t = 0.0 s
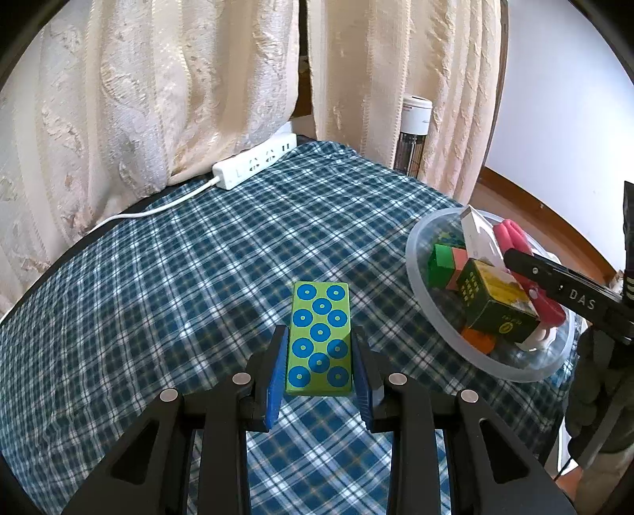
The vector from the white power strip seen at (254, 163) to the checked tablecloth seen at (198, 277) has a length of 240 millimeters.
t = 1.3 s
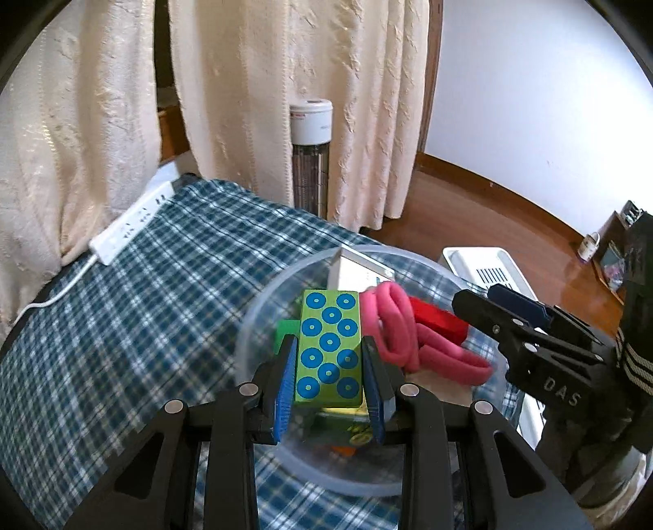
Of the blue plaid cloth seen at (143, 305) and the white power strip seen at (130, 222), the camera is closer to the blue plaid cloth.
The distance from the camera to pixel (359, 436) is 122 millimeters.
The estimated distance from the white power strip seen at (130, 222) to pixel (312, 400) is 401 millimeters.
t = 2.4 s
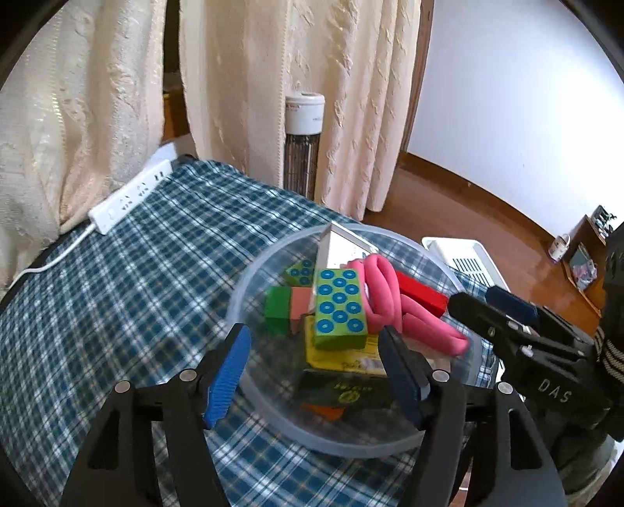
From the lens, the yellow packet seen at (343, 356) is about 136 millimeters away.
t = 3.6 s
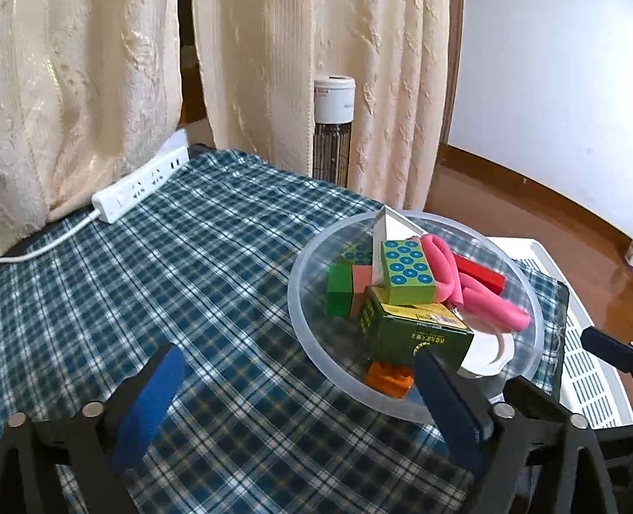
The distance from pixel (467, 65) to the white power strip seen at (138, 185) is 2478 millimeters.
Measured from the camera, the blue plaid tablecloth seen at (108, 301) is 255 millimeters away.
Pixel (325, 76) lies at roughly 588 millimeters from the camera.
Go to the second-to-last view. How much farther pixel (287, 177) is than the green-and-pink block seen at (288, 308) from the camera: 422 millimeters.
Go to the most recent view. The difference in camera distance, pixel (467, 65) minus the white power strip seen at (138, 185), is 1443 millimeters.
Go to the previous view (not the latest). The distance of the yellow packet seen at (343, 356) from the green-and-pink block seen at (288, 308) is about 70 millimeters.
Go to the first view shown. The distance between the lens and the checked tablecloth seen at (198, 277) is 245 millimeters.
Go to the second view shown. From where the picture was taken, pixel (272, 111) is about 394 millimeters away.
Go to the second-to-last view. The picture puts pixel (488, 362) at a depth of 183 millimeters.
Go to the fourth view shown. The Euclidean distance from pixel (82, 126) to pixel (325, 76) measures 498 millimeters.
